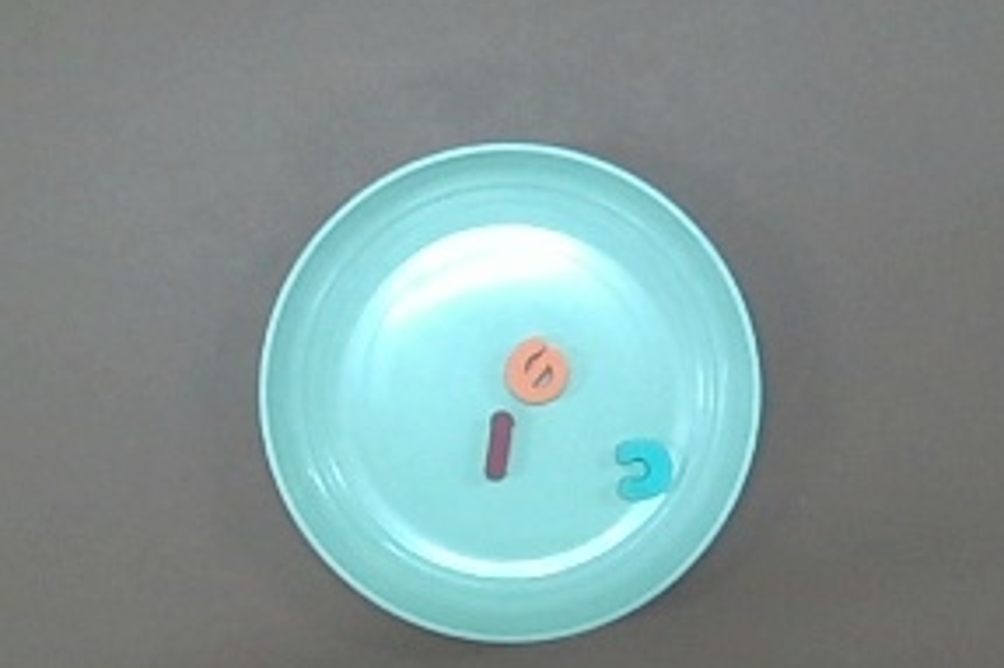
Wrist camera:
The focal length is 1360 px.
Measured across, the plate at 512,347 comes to 7.7 inches.
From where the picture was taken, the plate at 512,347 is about 21.7 inches away.
